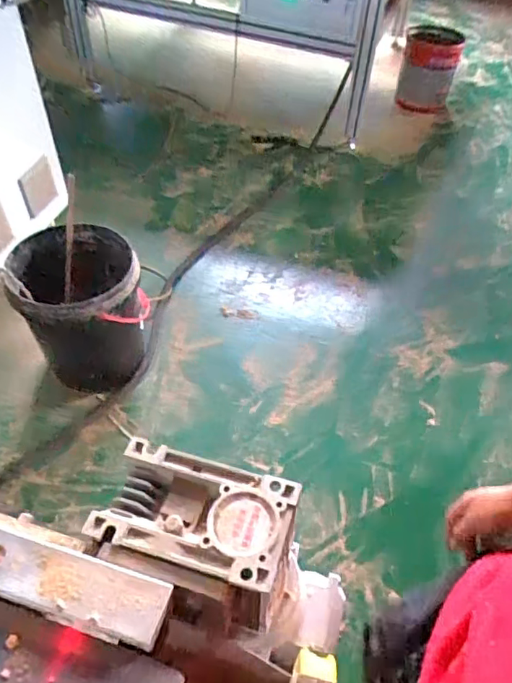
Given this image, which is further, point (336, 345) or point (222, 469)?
point (336, 345)

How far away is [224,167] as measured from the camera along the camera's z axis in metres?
2.811

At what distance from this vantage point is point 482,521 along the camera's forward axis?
0.580 meters

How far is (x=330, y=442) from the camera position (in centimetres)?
163.9

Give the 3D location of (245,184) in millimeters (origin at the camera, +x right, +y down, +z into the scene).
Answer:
(-49, -801, 2791)

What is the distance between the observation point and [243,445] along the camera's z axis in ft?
5.379

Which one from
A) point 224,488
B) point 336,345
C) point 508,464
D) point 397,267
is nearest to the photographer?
point 224,488

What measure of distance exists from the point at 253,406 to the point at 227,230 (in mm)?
1118

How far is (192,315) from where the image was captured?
202.9cm

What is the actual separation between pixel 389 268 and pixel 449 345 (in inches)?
25.64

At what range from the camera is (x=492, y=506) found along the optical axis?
22.81 inches

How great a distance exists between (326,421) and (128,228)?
1.316 m

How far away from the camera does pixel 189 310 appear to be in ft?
6.718

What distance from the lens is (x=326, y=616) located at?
520 millimetres

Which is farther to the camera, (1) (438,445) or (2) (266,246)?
(2) (266,246)

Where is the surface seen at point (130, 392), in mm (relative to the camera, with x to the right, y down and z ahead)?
(-426, 174, 1858)

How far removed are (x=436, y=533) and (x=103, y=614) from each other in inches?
49.35

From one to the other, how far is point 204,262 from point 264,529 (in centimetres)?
193.3

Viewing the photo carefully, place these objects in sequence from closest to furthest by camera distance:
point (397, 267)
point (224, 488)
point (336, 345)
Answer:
1. point (224, 488)
2. point (336, 345)
3. point (397, 267)

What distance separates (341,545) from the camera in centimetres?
138.6

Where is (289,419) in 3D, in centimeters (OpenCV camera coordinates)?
(11.0, 25.3, 173.4)

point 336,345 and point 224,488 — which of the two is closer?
point 224,488

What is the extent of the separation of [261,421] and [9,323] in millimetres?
1053
